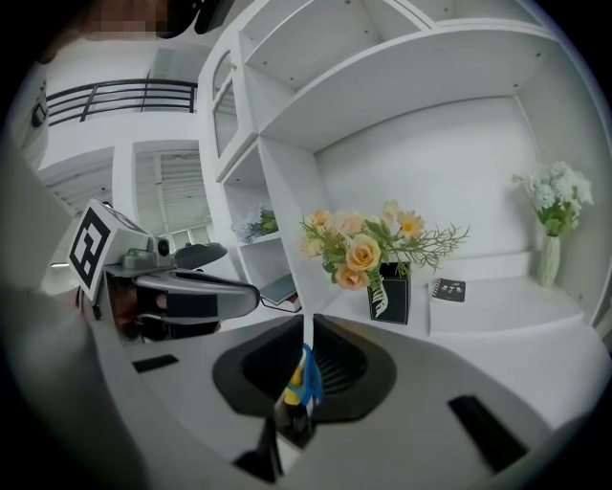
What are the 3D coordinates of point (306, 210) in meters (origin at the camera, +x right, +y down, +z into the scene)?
(-0.006, -0.100, 0.410)

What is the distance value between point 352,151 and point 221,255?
908mm

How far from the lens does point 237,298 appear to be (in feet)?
0.37

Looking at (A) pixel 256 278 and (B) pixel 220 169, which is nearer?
(B) pixel 220 169

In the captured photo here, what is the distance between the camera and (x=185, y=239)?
13.865ft

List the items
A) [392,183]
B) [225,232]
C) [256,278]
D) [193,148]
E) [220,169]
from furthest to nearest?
[193,148] → [225,232] → [256,278] → [220,169] → [392,183]

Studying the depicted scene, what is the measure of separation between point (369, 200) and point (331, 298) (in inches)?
13.44

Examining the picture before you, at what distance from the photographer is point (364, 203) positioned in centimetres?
44.2

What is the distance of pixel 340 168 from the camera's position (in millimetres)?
453

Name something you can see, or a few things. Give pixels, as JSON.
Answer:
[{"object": "white-flower vase", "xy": [548, 259]}, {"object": "small notepad", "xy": [448, 288]}]

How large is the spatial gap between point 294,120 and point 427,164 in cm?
36.4

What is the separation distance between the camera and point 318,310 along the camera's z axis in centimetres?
40.8

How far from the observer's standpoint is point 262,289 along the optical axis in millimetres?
498

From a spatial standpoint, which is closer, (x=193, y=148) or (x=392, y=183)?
(x=392, y=183)

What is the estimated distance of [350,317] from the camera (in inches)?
13.97

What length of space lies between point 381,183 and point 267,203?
1.515 feet

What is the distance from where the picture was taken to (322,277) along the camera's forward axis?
0.44 meters

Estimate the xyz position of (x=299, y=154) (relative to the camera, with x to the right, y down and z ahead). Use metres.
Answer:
(-0.028, -0.285, 0.413)
